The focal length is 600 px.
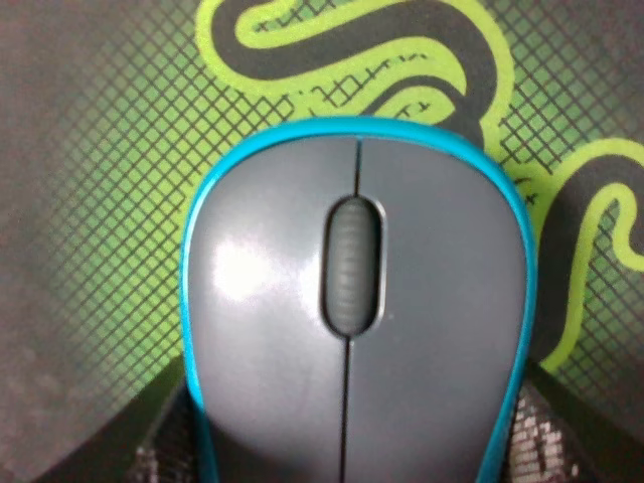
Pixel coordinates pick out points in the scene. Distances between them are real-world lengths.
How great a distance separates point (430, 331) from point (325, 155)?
35 millimetres

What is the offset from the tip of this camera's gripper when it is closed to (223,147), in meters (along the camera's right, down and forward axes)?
(-0.028, -0.055, 0.030)

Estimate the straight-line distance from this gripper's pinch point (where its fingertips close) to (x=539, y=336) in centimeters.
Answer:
6.1

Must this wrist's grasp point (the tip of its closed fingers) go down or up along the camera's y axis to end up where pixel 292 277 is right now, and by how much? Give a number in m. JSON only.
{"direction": "up", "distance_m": 0.025}

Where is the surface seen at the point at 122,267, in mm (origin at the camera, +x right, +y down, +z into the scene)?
(-52, 6, 162)

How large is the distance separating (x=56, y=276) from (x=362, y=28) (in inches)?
4.04

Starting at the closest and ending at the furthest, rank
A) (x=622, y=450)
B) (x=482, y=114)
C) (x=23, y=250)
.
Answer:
(x=622, y=450), (x=482, y=114), (x=23, y=250)

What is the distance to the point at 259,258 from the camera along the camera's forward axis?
0.104 metres

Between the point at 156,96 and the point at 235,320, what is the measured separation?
7.2 cm

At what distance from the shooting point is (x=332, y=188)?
4.04 inches

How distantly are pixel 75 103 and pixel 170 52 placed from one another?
0.028m

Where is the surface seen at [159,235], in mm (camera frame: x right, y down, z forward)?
(-42, -3, 158)

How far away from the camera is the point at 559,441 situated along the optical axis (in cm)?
9.7

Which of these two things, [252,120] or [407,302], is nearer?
[407,302]

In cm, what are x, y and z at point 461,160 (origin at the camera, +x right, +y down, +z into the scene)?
(2.4, -1.4, 10.2)

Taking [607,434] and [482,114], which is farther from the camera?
[482,114]

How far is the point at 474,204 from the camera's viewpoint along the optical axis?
0.334 ft

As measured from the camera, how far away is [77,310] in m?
0.167

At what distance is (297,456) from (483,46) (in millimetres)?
96

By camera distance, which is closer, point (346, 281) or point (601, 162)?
point (346, 281)

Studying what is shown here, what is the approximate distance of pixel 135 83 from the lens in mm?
149

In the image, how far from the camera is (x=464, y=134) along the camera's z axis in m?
0.142

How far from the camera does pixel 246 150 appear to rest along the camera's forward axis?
10.6 cm

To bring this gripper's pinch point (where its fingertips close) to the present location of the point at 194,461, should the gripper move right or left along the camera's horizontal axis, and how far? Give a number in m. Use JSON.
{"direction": "left", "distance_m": 0.027}

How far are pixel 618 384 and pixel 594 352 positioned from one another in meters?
0.011

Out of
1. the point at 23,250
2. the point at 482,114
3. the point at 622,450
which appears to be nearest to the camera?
the point at 622,450

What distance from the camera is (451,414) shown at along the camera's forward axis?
10.3cm
